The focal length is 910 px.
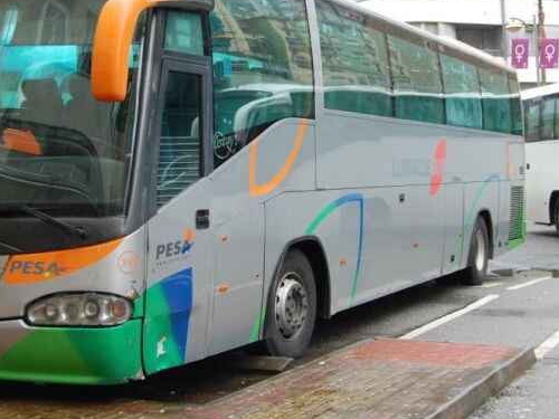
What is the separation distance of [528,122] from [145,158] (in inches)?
736

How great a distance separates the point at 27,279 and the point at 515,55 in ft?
102

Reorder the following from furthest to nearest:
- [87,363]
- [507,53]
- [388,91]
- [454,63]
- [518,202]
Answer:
[507,53]
[518,202]
[454,63]
[388,91]
[87,363]

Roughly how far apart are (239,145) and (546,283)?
851 cm

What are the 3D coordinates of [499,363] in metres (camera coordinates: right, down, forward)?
(1.73, 1.21, 7.18)

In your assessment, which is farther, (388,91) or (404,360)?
(388,91)

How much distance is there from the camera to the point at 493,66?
14861 mm

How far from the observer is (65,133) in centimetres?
571

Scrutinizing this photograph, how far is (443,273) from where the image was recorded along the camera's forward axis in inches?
478

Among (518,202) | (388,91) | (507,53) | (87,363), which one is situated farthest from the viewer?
(507,53)

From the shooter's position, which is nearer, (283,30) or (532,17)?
(283,30)

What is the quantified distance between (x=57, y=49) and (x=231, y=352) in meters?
3.42

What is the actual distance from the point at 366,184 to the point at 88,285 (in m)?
4.43

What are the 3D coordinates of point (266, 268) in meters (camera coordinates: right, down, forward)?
(-0.10, 0.47, 7.24)

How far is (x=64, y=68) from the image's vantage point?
5.79 meters

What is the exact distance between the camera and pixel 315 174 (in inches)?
322

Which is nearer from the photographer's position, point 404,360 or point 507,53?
point 404,360

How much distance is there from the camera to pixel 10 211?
5.69 metres

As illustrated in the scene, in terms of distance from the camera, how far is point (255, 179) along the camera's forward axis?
7.10 meters

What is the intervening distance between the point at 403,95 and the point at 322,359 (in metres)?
4.23

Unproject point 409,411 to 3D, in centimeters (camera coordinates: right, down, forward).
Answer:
(81, 125, 565)

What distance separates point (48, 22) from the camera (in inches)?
233

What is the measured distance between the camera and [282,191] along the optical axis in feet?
24.7
